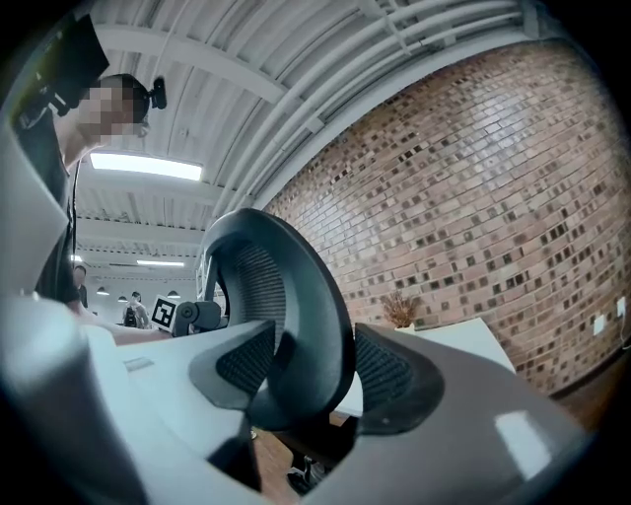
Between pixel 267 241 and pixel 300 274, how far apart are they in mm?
36

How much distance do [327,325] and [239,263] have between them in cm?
10.1

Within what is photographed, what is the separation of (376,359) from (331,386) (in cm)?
3.5

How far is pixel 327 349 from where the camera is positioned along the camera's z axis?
0.263 ft

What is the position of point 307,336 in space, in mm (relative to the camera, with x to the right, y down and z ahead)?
(-6, 55, 88)

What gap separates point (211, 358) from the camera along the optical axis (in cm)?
4.3

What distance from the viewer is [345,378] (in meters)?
0.072

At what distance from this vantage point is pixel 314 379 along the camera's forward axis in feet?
0.252

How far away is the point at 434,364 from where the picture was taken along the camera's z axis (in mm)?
40

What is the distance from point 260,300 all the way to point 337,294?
0.076 metres

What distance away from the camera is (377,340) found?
0.065 meters

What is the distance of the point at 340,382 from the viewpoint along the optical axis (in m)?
0.071

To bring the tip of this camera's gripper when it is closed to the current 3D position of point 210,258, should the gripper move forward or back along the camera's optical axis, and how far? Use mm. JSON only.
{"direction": "forward", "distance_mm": 37}

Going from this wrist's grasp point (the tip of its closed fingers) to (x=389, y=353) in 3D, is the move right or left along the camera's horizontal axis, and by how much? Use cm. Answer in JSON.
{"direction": "right", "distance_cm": 4.0}

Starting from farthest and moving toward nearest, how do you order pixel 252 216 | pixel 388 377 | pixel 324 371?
pixel 252 216
pixel 324 371
pixel 388 377

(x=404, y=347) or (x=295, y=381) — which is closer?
(x=404, y=347)

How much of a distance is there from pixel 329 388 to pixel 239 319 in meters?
0.114

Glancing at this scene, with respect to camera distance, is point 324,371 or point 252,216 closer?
point 324,371

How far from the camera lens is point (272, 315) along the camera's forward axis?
0.120m

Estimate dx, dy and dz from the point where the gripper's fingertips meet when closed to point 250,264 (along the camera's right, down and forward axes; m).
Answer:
(-0.052, -0.040, 0.022)

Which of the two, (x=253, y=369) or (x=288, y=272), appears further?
(x=288, y=272)

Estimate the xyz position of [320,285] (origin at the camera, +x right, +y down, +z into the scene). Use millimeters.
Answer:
(3, 21, 89)

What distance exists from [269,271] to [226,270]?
0.201ft

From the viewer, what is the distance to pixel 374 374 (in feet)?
0.208

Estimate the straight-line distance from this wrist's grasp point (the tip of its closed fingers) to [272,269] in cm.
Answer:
4.9

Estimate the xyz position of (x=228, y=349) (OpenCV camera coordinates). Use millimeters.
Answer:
(-37, 42, 50)

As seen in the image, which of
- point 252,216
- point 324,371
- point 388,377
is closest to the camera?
point 388,377
